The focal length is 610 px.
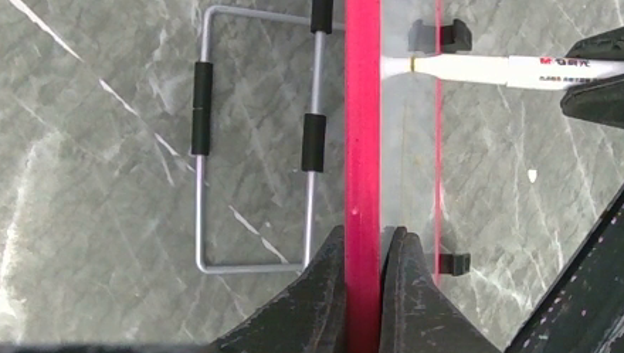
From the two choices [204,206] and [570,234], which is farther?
[570,234]

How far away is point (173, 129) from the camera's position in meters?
0.357

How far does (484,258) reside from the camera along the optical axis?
1.401 ft

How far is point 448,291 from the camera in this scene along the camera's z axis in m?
0.417

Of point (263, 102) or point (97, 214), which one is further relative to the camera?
point (263, 102)

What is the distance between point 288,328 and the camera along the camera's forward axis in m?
0.089

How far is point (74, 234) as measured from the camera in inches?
13.43

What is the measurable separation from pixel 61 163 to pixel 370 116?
273 mm

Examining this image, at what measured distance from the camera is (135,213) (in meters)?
0.351

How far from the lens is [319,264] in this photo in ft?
0.386

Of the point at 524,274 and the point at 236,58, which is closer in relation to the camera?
the point at 236,58

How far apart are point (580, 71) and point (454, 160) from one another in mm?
247

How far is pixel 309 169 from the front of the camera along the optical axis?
380 millimetres

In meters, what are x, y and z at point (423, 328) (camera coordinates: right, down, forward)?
(0.016, 0.022, 0.086)

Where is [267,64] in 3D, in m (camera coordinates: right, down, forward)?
(-0.025, -0.067, 0.375)

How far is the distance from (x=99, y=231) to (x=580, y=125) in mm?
348

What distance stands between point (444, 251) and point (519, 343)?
99 millimetres
